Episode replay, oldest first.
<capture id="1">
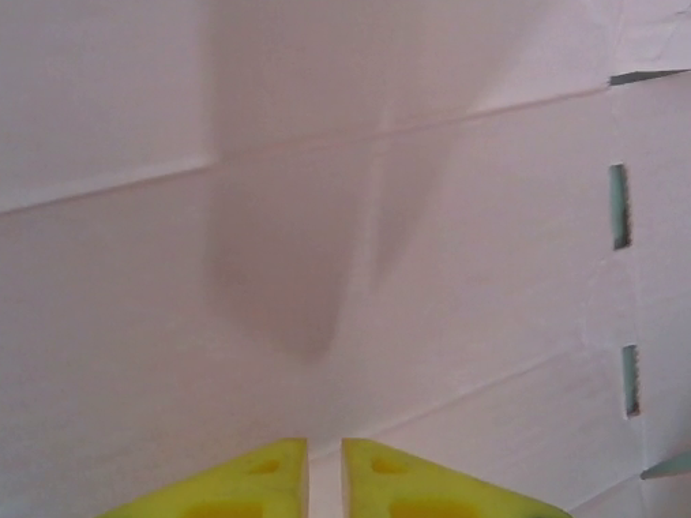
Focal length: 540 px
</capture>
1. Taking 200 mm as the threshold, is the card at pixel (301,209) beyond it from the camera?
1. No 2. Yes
1. No
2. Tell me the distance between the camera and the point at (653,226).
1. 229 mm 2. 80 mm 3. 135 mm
3. 135 mm
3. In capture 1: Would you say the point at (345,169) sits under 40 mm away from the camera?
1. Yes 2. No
2. No
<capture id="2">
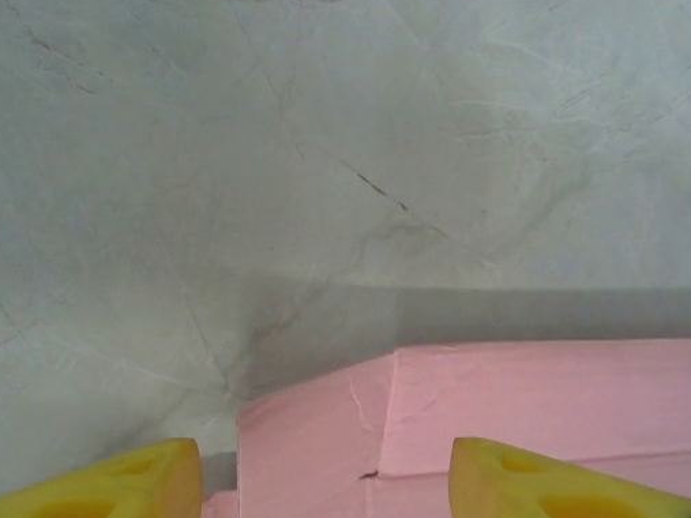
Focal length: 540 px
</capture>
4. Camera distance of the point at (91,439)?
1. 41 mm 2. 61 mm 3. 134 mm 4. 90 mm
3. 134 mm
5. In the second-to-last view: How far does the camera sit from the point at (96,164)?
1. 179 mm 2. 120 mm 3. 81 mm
3. 81 mm
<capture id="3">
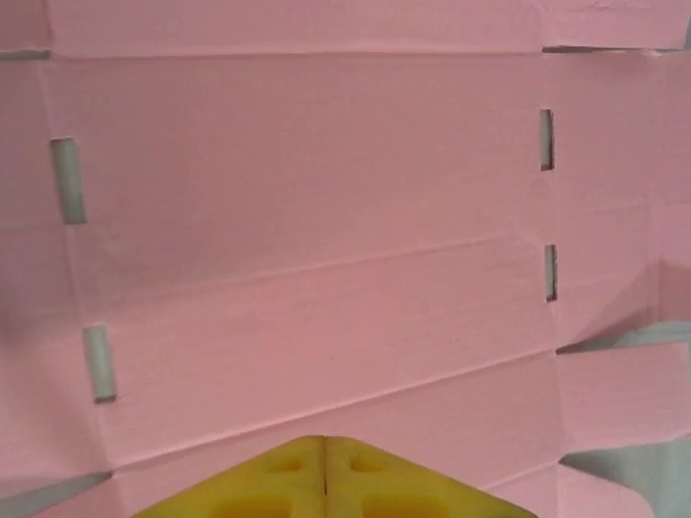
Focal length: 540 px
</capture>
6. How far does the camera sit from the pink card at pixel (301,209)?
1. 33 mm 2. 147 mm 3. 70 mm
2. 147 mm
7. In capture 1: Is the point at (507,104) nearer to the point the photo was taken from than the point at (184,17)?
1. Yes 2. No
2. No
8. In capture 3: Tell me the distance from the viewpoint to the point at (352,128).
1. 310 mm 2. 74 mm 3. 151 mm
3. 151 mm
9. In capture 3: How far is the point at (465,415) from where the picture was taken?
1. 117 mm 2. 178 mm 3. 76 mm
2. 178 mm
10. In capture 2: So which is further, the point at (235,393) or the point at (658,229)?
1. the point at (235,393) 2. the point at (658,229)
2. the point at (658,229)
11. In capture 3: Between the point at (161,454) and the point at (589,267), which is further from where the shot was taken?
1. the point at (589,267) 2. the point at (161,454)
1. the point at (589,267)
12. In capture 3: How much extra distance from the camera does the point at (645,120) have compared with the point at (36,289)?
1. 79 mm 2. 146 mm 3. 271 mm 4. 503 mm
1. 79 mm
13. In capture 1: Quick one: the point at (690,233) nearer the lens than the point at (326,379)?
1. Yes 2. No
2. No
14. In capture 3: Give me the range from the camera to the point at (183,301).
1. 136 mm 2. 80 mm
1. 136 mm
